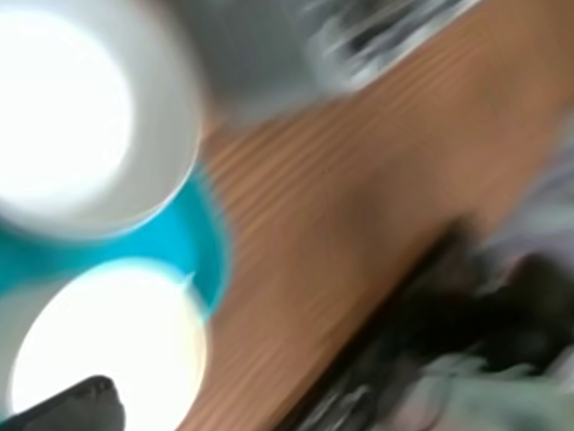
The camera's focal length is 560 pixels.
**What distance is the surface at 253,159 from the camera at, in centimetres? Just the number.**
39.5

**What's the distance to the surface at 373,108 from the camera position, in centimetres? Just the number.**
49.1

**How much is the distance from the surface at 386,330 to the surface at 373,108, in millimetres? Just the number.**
195

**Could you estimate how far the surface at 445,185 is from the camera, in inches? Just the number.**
22.5

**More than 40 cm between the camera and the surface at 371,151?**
yes

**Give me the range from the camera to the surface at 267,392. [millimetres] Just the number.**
391

